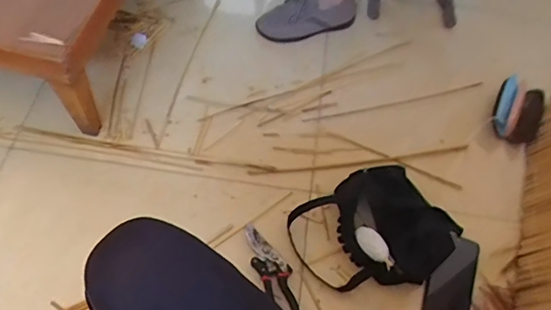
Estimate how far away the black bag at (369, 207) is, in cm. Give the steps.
Edge pixels: (334, 189), (424, 281)
Physical span ≈ 22.8 cm
Apparent span = √((424 - 334)² + (281 - 189)²) = 129 px
Focal length ≈ 490 px
Depth = focal length · physical span / apparent span = 490 · 22.8 / 129 = 86.6 cm
